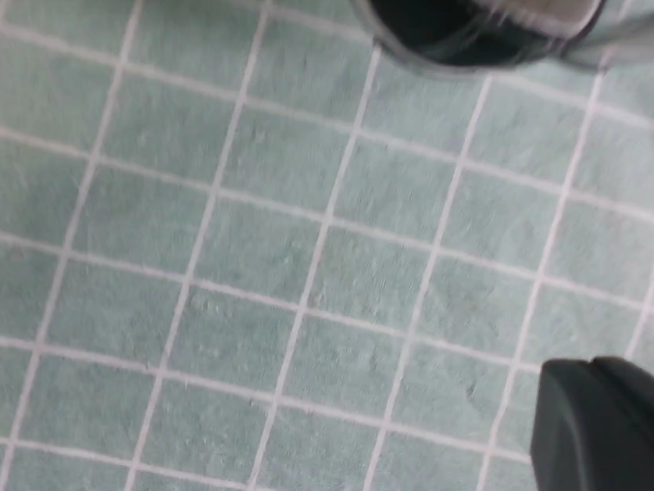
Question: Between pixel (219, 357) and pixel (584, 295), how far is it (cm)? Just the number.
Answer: 15.6

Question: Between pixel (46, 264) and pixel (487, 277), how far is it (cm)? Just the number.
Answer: 17.9

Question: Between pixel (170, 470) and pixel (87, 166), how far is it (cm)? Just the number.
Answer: 12.6

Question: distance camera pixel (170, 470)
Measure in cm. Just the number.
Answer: 28.5

